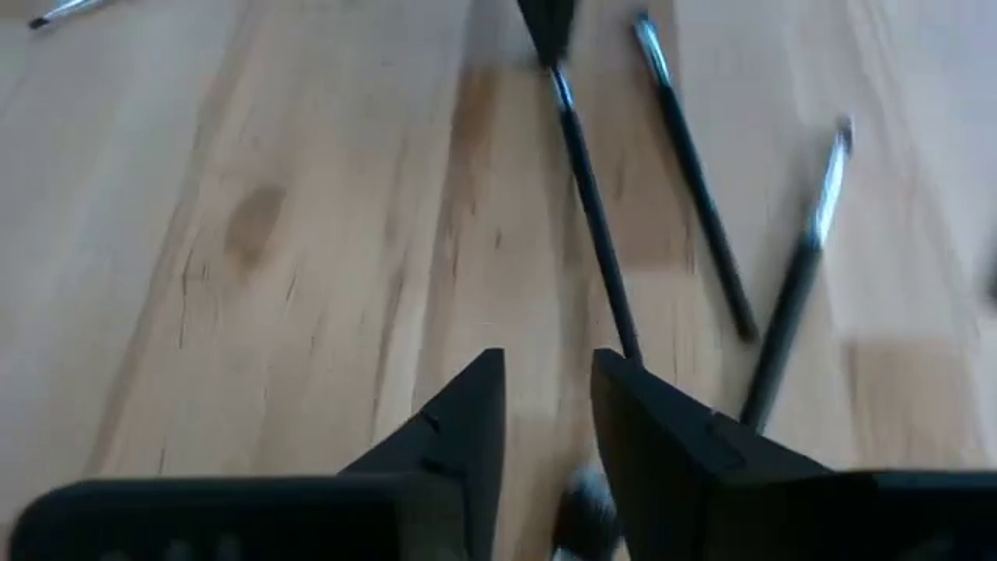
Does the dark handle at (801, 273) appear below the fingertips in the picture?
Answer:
no
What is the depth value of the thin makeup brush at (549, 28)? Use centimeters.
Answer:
18.7
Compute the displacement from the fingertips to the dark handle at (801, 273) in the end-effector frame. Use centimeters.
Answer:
right by 8.4 / up by 0.1 / forward by 5.7
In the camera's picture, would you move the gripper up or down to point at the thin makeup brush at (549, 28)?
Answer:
up
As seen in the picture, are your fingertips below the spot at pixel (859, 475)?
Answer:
no
